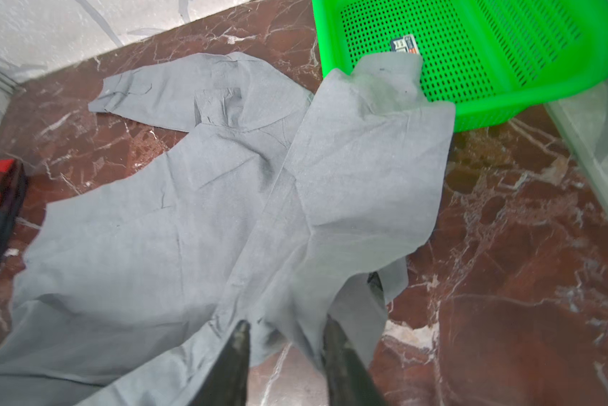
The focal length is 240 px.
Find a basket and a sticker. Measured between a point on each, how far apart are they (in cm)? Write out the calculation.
Basket: at (518, 41), depth: about 30.2 cm
Sticker: at (404, 44), depth: about 38.3 cm
Difference across the image: about 11.2 cm
Depth difference = 38.3 - 30.2 = 8.1 cm
Total distance = sqrt(difference across the image^2 + depth difference^2) = sqrt(11.2^2 + 8.1^2) = 13.8 cm
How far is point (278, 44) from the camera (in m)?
0.47
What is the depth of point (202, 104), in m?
0.45
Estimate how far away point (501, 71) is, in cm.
32.5
